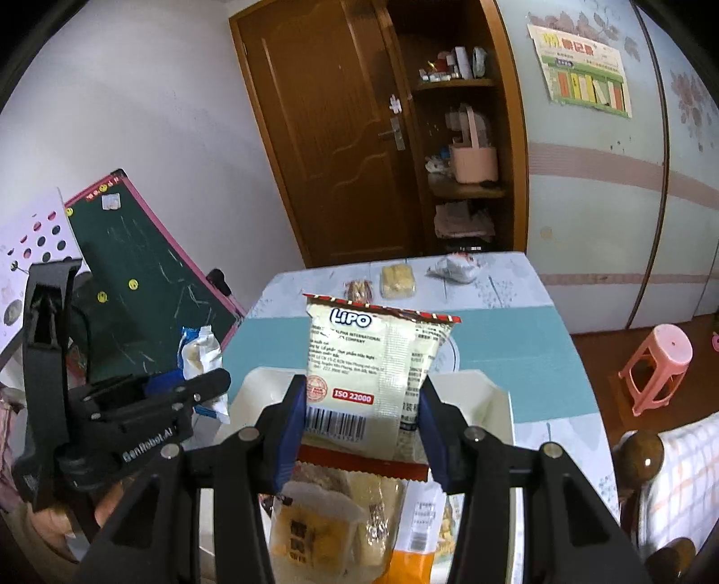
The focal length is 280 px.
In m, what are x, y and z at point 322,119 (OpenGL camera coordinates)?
(-0.209, 1.072, -1.275)

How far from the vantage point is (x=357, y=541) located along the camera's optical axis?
18.9 cm

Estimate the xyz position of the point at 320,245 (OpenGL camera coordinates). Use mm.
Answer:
(-271, 431, -1831)

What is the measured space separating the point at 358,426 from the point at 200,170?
130.9cm

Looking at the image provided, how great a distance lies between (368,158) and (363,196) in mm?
235

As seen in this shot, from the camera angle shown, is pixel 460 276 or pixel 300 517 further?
pixel 460 276

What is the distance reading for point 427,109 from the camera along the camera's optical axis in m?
1.112

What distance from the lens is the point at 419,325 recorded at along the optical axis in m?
0.112

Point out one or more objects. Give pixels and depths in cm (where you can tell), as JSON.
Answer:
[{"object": "pink stool", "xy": [661, 360]}, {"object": "cream LiPO biscuit packet", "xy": [373, 364], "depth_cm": 10.8}]

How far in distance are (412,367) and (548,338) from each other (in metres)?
0.382

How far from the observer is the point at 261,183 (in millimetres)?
1416

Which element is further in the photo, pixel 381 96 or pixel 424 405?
pixel 381 96

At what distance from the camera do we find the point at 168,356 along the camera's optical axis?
607mm

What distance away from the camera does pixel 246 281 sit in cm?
133.1

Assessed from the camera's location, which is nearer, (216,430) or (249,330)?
(216,430)

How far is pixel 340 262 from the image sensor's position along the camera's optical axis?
1.884m

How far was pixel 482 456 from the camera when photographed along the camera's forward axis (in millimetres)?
61

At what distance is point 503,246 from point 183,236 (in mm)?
1320
